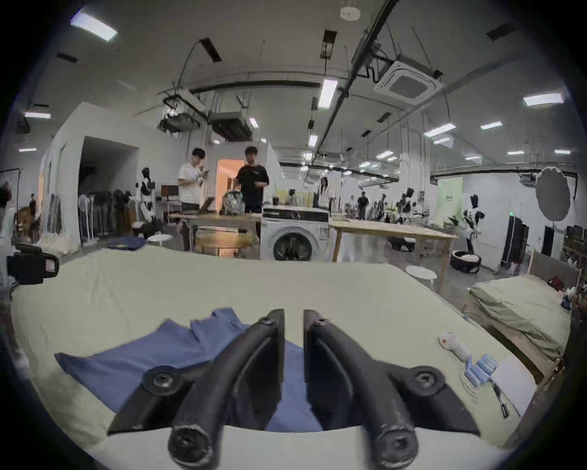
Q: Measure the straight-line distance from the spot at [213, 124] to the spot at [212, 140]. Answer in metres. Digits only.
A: 1.474
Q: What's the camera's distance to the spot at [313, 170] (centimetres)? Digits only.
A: 831.9
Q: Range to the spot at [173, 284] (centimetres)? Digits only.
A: 59.7
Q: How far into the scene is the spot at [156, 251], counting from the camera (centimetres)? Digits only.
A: 90.3
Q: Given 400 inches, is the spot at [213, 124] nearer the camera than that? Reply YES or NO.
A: YES
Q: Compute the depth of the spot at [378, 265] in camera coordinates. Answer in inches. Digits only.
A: 40.6
